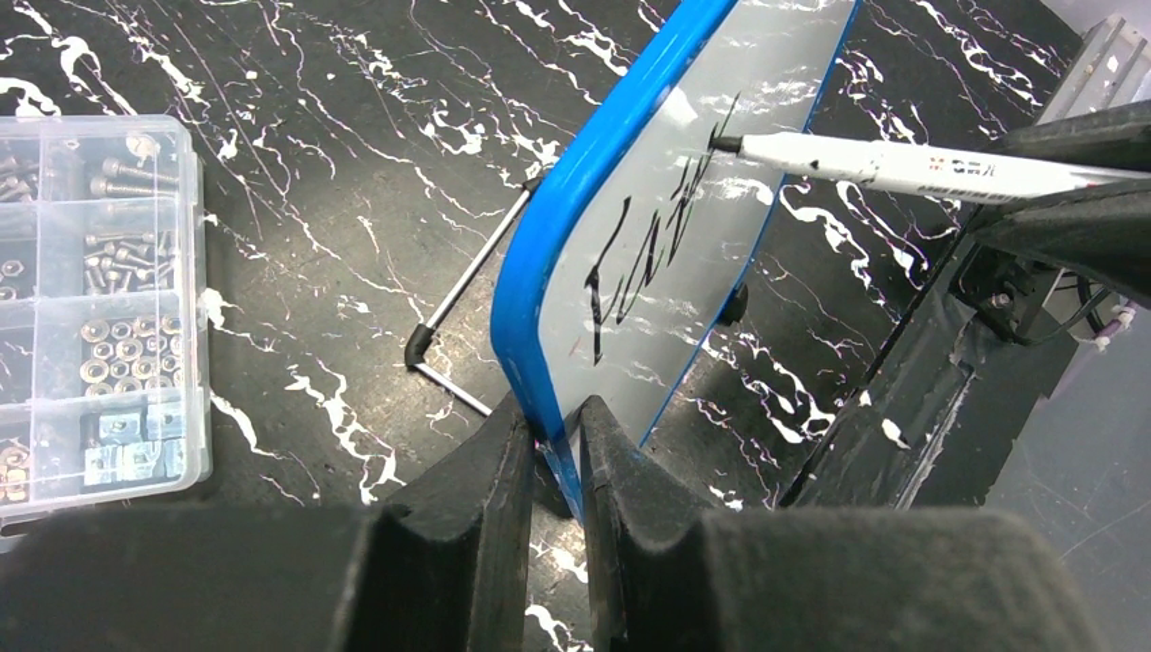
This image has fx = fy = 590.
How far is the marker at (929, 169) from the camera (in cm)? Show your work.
Actual size ≈ 1.1 cm
Endpoints: (926, 196), (932, 146)
Size in pixels = √((932 − 926)² + (196 − 146)²) = 50 px
Depth = focal length × actual size / size in pixels = 590 × 1.1 / 50 = 13.0 cm
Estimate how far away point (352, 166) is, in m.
0.378
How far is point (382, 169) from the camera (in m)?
0.382
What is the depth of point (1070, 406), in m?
0.460
